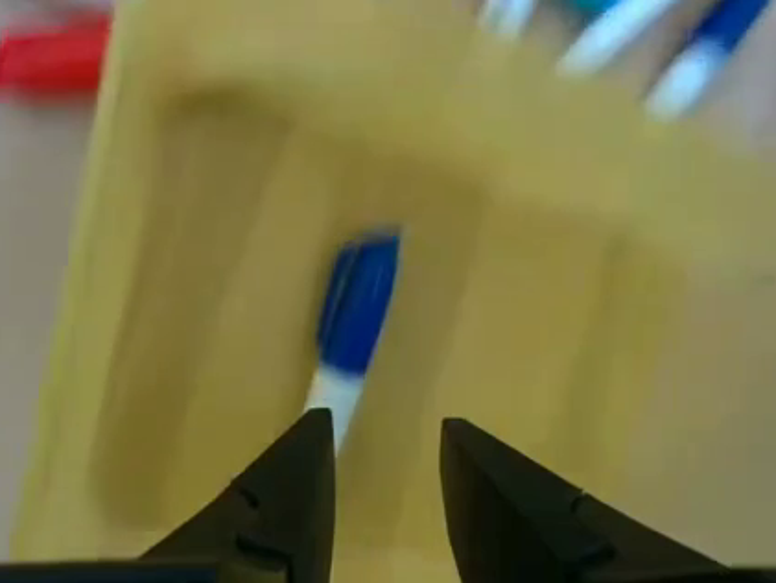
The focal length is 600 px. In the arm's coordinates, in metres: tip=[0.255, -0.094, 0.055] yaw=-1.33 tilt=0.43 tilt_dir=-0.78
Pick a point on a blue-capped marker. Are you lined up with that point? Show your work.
Blue-capped marker: at (360, 286)
Spot straight below the gripper: (317, 394)
Error right in the picture ≈ 0.011 m
Error up in the picture ≈ 0.026 m
Picture right, in the arm's axes = (cos(yaw), sin(yaw)) = (cos(-1.33), sin(-1.33)) = (0.238, -0.971)
Picture up, in the arm's axes = (-sin(yaw), cos(yaw)) = (0.971, 0.238)
Move = error right × picture right + error up × picture up = 0.011 × (0.238, -0.971) + 0.026 × (0.971, 0.238) = (0.028, -0.004) m
Target = tip + move = (0.255, -0.094) + (0.028, -0.004) = (0.283, -0.098) m
Length of the move = √(0.028² + (-0.004)²) = 0.028 m
Lined up (within 0.02 m)? 0.028 ≥ 0.02, so no
